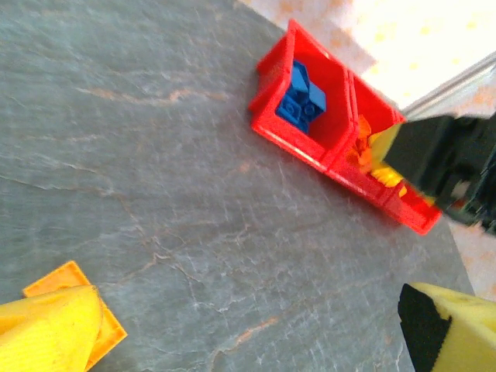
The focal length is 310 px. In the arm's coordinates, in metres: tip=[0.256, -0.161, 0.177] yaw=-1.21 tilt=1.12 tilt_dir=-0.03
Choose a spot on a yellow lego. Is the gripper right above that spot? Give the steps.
Yellow lego: at (66, 277)
Where the gripper would land: (106, 335)
Gap right in the image ≈ -0.033 m
Gap up in the image ≈ 0.034 m
Image right, in the arm's axes = (cos(yaw), sin(yaw)) = (cos(-1.21), sin(-1.21)) = (0.353, -0.936)
Image up, in the arm's axes = (-sin(yaw), cos(yaw)) = (0.936, 0.353)
Move = gap right × image right + gap up × image up = -0.033 × (0.353, -0.936) + 0.034 × (0.936, 0.353) = (0.020, 0.043) m
New position = tip + move = (0.256, -0.161) + (0.020, 0.043) = (0.276, -0.118) m
Distance to move = √(0.020² + 0.043²) = 0.047 m
Lined up (within 0.02 m)? 0.047 ≥ 0.02, so no
